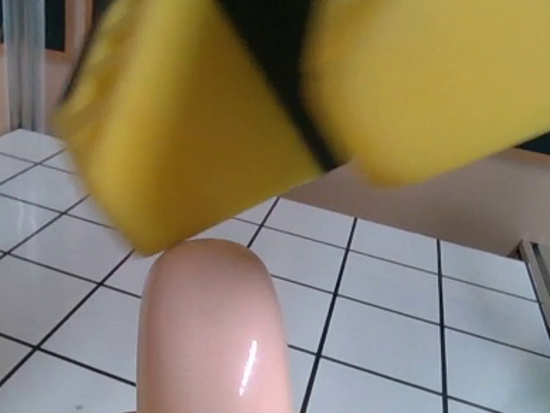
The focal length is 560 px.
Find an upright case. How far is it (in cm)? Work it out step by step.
Position in the image: (213, 372)
Edges: (136, 409), (291, 409)
Apparent size = 291 − 136 = 155 px
Physical size ≈ 1.9 cm
Distance from the camera = focal length × physical size / apparent size = 560 × 1.9 / 155 = 6.9 cm
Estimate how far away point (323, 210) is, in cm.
71.0
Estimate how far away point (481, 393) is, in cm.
44.1
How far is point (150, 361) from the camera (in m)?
0.07
